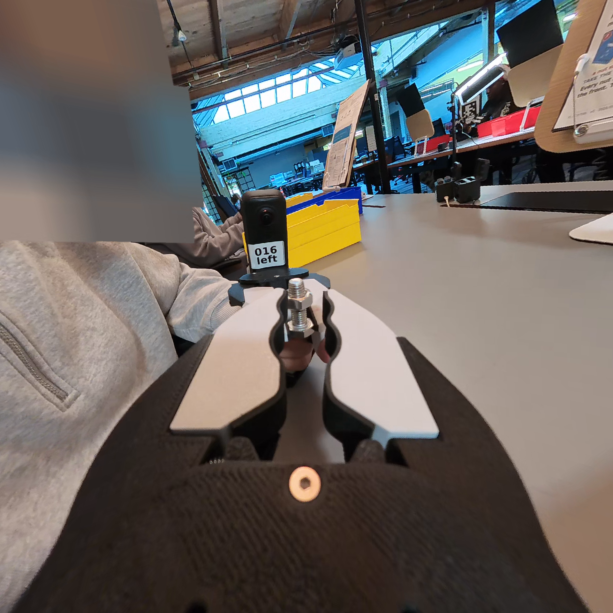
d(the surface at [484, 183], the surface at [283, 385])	2971mm.
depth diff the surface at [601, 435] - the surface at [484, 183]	-2145mm.
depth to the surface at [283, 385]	76mm.
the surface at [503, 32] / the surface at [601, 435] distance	2232mm.
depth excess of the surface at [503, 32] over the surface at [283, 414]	1349mm.
